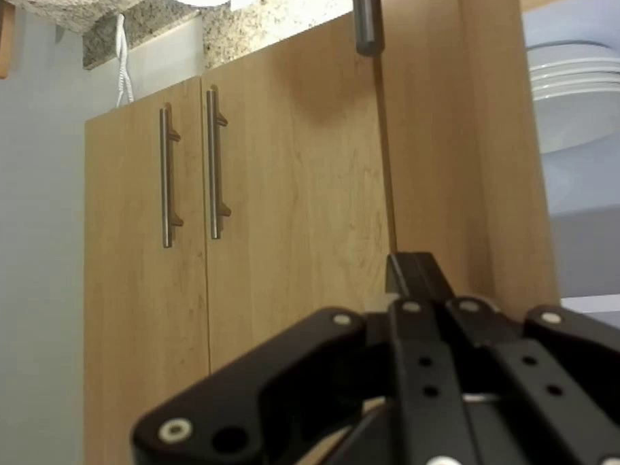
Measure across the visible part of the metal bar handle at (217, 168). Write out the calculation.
Actual size ≈ 21.5 cm
Opposite edges: (215, 85), (220, 234)
Size in pixels = √((220 - 215)² + (234 - 85)²) = 149 px
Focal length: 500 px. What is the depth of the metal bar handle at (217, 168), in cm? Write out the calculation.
Distance = focal length × actual size / size in pixels = 500 × 21.5 / 149 = 72.1 cm
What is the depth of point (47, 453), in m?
1.43
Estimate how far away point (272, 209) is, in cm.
63.3
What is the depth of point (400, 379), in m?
0.09
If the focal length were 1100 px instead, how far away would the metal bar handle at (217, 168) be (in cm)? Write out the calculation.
Distance = focal length × actual size / size in pixels = 1100 × 21.5 / 149 = 158.7 cm
